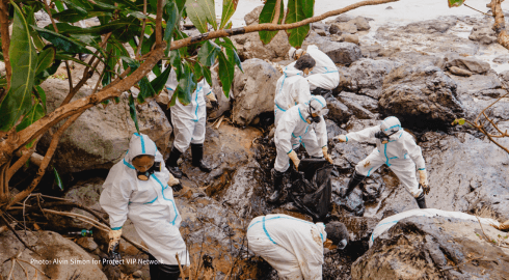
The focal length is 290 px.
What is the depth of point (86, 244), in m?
2.730
